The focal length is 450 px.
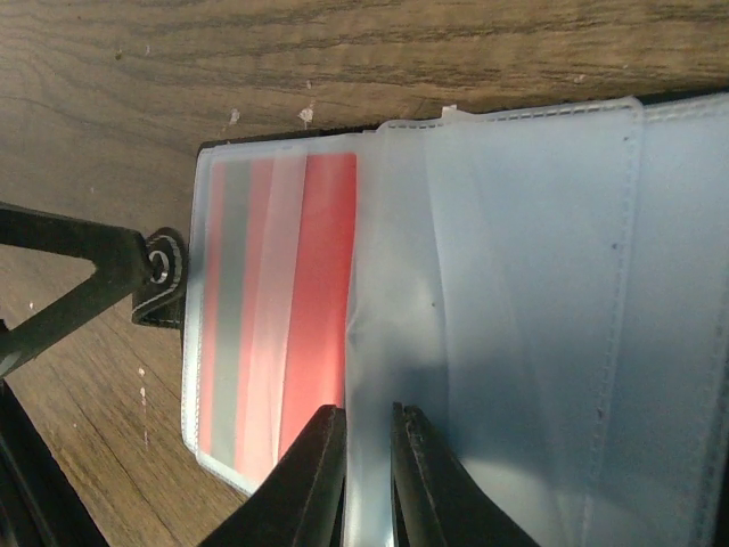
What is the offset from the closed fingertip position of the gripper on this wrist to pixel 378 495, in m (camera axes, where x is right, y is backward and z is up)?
(0.002, -0.001, -0.014)

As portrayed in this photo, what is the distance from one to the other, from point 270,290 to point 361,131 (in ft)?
0.148

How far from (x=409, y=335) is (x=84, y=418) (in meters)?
0.204

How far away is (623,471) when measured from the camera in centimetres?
6.7

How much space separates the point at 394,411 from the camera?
0.090 m

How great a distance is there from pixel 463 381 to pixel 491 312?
14 millimetres

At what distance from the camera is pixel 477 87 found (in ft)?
0.297

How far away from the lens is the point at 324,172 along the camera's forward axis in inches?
3.96

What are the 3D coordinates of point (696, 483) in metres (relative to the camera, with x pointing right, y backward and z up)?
(0.047, -0.062, -0.029)

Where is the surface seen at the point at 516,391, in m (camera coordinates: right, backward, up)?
(0.027, -0.077, -0.020)

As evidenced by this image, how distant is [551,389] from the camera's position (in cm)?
7.3

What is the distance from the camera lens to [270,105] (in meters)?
0.130

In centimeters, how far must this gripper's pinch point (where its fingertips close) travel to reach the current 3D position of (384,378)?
1.3

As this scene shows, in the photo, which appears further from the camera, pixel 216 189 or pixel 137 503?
pixel 137 503

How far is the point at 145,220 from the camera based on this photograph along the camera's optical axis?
0.581 feet

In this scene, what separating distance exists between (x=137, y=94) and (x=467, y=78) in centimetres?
14.8

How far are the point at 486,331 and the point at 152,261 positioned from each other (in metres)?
0.105

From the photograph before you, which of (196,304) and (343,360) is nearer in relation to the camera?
(343,360)

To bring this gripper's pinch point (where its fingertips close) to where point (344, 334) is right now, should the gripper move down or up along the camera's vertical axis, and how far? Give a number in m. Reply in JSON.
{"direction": "up", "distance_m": 0.021}

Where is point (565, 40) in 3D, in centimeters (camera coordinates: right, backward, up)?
(3.7, -8.0, 4.2)

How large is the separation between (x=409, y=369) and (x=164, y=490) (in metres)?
0.134

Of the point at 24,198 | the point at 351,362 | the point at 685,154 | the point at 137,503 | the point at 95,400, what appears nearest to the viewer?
the point at 685,154

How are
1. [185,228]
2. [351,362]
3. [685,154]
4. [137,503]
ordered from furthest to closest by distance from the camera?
[137,503], [185,228], [351,362], [685,154]

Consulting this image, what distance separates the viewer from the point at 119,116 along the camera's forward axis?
0.626 ft

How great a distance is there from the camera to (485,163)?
79 mm

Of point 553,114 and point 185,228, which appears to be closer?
point 553,114

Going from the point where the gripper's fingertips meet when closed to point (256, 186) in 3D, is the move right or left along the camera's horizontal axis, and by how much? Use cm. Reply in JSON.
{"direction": "left", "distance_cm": 2.9}
